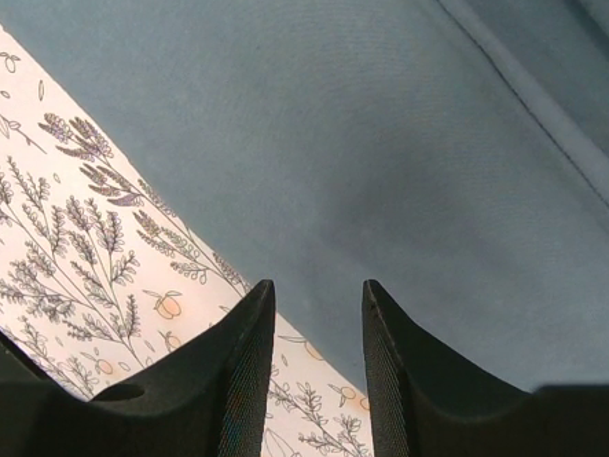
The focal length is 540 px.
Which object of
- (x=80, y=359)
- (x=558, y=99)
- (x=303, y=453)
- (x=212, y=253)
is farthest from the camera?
(x=80, y=359)

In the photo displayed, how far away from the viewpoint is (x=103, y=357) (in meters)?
0.266

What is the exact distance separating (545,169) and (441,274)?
47mm

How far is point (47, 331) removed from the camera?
274 millimetres

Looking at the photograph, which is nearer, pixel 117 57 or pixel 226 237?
pixel 117 57

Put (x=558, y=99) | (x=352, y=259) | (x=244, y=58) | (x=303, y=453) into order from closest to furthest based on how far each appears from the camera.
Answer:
1. (x=558, y=99)
2. (x=244, y=58)
3. (x=352, y=259)
4. (x=303, y=453)

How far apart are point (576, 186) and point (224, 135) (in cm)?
10.7

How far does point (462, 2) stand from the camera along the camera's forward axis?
130 mm

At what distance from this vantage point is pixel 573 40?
0.125 m

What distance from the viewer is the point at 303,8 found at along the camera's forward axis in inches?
5.76

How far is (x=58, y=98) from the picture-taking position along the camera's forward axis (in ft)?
0.646

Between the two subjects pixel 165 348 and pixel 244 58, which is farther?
pixel 165 348

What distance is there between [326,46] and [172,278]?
116 mm

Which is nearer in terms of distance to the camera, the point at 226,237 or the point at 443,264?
the point at 443,264

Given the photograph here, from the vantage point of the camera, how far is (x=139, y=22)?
0.168m

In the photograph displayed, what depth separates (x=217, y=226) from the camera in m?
0.197

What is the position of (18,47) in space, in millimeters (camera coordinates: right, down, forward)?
(-102, -64, 193)

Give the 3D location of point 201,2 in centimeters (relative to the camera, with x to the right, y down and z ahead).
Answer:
(-3.0, -6.6, 15.7)

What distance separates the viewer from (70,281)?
246 mm

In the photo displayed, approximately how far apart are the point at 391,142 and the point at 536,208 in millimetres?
45

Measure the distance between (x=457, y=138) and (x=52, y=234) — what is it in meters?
0.176

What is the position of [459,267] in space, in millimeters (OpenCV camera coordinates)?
(49, 12, 168)

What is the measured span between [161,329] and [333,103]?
13.4 centimetres
